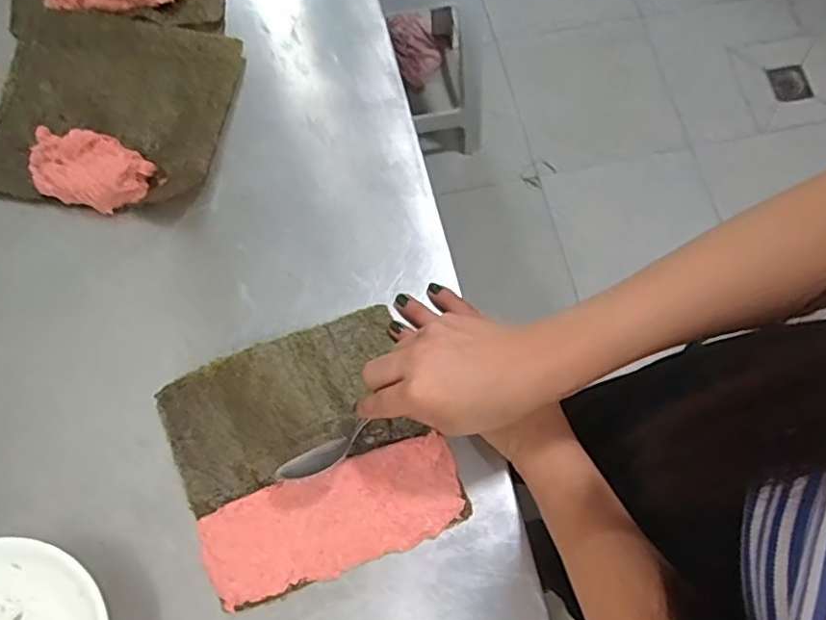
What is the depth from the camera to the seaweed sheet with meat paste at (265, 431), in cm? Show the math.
Opposite edges: (199, 542), (452, 452)
True size parallel to the image plane: about 20.5 cm
Size in the image = sqrt((452 - 199)^2 + (542 - 452)^2) = 269 px
Focal length: about 600 px
Depth = focal length * true size / size in the image = 600 * 20.5 / 269 = 45.7 cm
